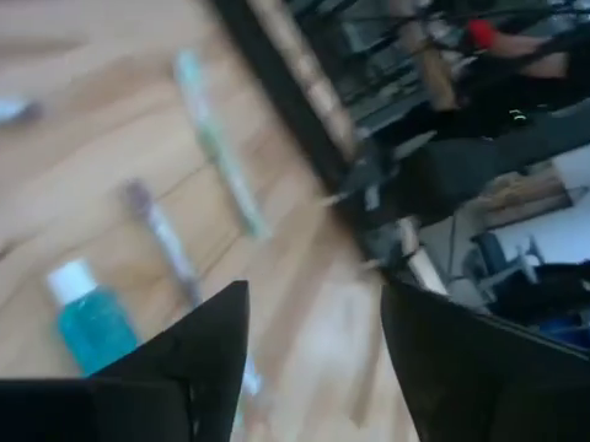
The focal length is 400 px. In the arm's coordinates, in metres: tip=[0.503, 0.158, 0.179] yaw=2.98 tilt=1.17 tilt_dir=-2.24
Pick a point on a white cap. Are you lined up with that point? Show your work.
White cap: pixel (69, 281)
Spot straight below the gripper: (47, 387)
Gap right in the picture ≈ -0.008 m (measured in the arm's xy plane; from this camera angle, the point appears right of the landing spot)
Gap up in the picture ≈ 0.059 m
Picture right, in the arm's axes = (cos(yaw), sin(yaw)) = (cos(2.98), sin(2.98)) = (-0.987, 0.161)
Picture up, in the arm's axes = (-sin(yaw), cos(yaw)) = (-0.161, -0.987)
Move = gap right × picture right + gap up × picture up = -0.008 × (-0.987, 0.161) + 0.059 × (-0.161, -0.987) = (-0.002, -0.060) m
Target = tip + move = (0.503, 0.158) + (-0.002, -0.060) = (0.501, 0.098) m
Length of the move = √((-0.002)² + (-0.060)²) = 0.060 m
Lined up (within 0.02 m)? 0.060 ≥ 0.02, so no
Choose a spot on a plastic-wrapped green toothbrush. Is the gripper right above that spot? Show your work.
Plastic-wrapped green toothbrush: pixel (214, 143)
Spot straight below the gripper: (47, 387)
Gap right in the picture ≈ 0.078 m
Gap up in the picture ≈ 0.233 m
Picture right, in the arm's axes = (cos(yaw), sin(yaw)) = (cos(2.98), sin(2.98)) = (-0.987, 0.161)
Picture up, in the arm's axes = (-sin(yaw), cos(yaw)) = (-0.161, -0.987)
Move = gap right × picture right + gap up × picture up = 0.078 × (-0.987, 0.161) + 0.233 × (-0.161, -0.987) = (-0.114, -0.217) m
Target = tip + move = (0.503, 0.158) + (-0.114, -0.217) = (0.389, -0.059) m
Length of the move = √((-0.114)² + (-0.217)²) = 0.245 m
Lined up (within 0.02 m)? 0.245 ≥ 0.02, so no
